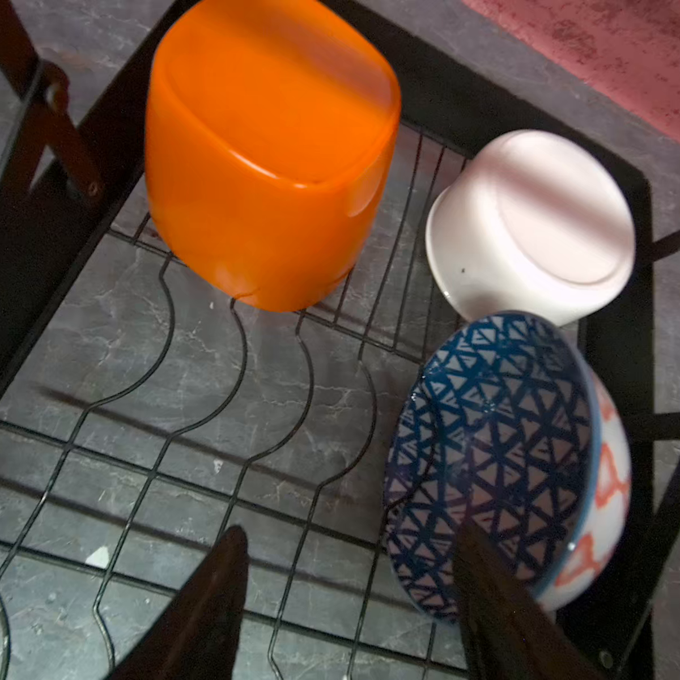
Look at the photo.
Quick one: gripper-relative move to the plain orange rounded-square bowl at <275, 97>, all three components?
Left: 1.0 inches / up: 3.8 inches / forward: 3.7 inches
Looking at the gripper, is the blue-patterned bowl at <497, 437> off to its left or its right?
Right
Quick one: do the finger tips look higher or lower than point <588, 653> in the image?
Higher
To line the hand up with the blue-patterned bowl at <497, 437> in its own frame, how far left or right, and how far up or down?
Right: 3.0 inches / down: 1.8 inches
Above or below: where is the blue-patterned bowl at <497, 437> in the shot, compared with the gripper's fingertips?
Above
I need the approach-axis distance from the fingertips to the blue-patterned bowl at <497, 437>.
3.6 inches
